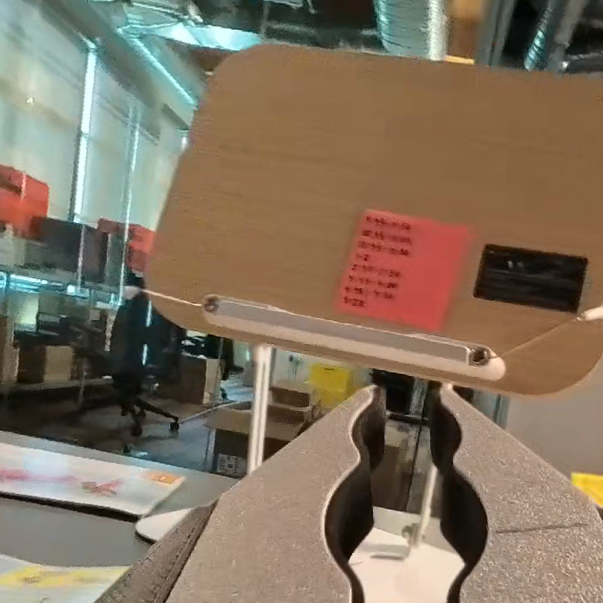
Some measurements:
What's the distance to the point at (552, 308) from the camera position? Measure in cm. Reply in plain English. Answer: That's 38.5 cm.
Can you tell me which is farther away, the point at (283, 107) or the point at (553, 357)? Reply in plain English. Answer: The point at (283, 107).
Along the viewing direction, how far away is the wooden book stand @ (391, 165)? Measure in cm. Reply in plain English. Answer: Looks like 46.6 cm.
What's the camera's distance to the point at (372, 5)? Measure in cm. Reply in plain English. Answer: I'd estimate 450.9 cm.
